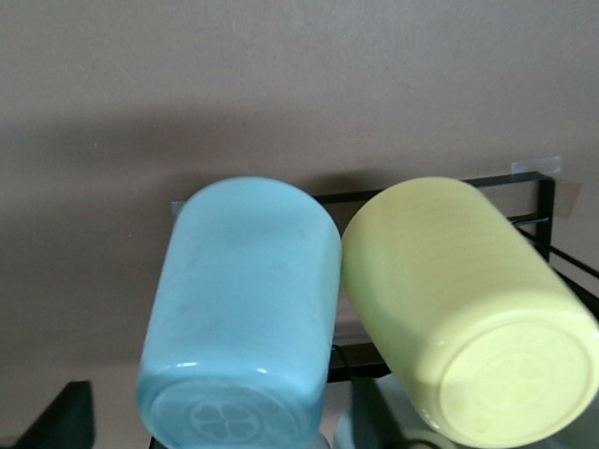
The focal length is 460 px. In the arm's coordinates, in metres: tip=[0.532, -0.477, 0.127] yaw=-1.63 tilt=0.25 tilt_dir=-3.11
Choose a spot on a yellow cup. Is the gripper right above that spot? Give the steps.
Yellow cup: at (471, 305)
Where the gripper would land: (224, 389)
Offset right in the image ≈ 0.071 m
Offset up in the image ≈ 0.046 m
Image right, in the arm's axes = (cos(yaw), sin(yaw)) = (cos(-1.63), sin(-1.63)) = (-0.059, -0.998)
Image up, in the arm's axes = (-sin(yaw), cos(yaw)) = (0.998, -0.059)
Move = offset right × image right + offset up × image up = 0.071 × (-0.059, -0.998) + 0.046 × (0.998, -0.059) = (0.042, -0.074) m
New position = tip + move = (0.532, -0.477) + (0.042, -0.074) = (0.574, -0.551) m
Length of the move = √(0.042² + (-0.074)²) = 0.085 m
Lined up (within 0.02 m)? 0.085 ≥ 0.02, so no
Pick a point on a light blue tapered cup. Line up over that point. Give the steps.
Light blue tapered cup: at (239, 325)
Where the gripper would land: (224, 389)
Offset right in the image ≈ 0.006 m
Offset up in the image ≈ 0.037 m
Image right, in the arm's axes = (cos(yaw), sin(yaw)) = (cos(-1.63), sin(-1.63)) = (-0.059, -0.998)
Image up, in the arm's axes = (-sin(yaw), cos(yaw)) = (0.998, -0.059)
Move = offset right × image right + offset up × image up = 0.006 × (-0.059, -0.998) + 0.037 × (0.998, -0.059) = (0.037, -0.008) m
New position = tip + move = (0.532, -0.477) + (0.037, -0.008) = (0.569, -0.485) m
Length of the move = √(0.037² + (-0.008)²) = 0.038 m
Already lined up (within 0.02 m)? 0.038 ≥ 0.02, so no
